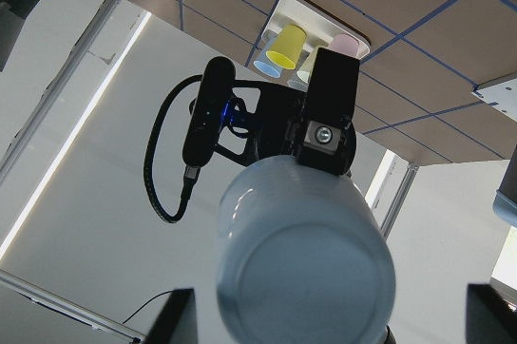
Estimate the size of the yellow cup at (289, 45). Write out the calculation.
Physical size ≈ 10.0 cm
Edges: (277, 65), (301, 29)
Size in pixels = √((301 - 277)² + (65 - 29)²) = 43 px
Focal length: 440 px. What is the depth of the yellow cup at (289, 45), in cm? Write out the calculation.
Distance = focal length · physical size / size in pixels = 440 · 10.0 / 43 = 102.3 cm
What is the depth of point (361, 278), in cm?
13.5
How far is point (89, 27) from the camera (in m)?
1.363
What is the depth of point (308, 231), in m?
0.133
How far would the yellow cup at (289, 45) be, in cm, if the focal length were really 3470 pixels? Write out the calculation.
Distance = focal length · physical size / size in pixels = 3470 · 10.0 / 43 = 807.0 cm
